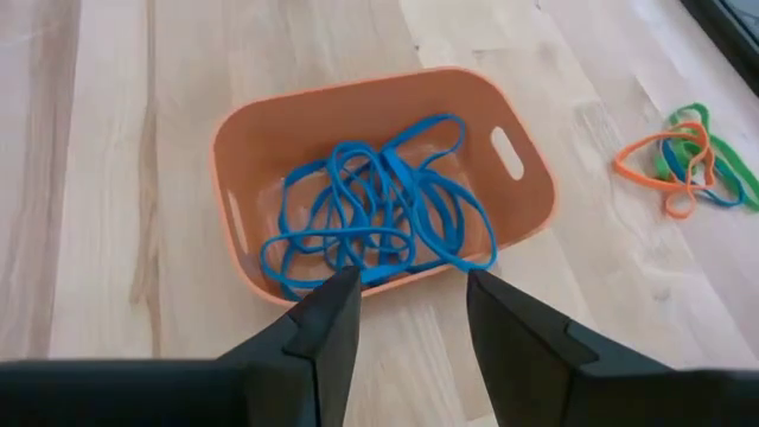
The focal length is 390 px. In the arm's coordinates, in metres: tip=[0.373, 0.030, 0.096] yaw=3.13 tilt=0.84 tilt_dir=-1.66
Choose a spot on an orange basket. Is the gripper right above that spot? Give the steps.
Orange basket: at (282, 132)
Spot straight below the gripper: (385, 342)
Gap right in the picture ≈ -0.058 m
Gap up in the picture ≈ 0.099 m
Picture right, in the arm's axes = (cos(yaw), sin(yaw)) = (cos(3.13), sin(3.13)) = (-1.000, 0.012)
Picture up, in the arm's axes = (-sin(yaw), cos(yaw)) = (-0.012, -1.000)
Move = gap right × picture right + gap up × picture up = -0.058 × (-1.000, 0.012) + 0.099 × (-0.012, -1.000) = (0.057, -0.100) m
Goal = tip + move = (0.373, 0.030) + (0.057, -0.100) = (0.430, -0.070) m
Distance to move = √(0.057² + (-0.100)²) = 0.115 m
Lined up (within 0.02 m)? 0.115 ≥ 0.02, so no
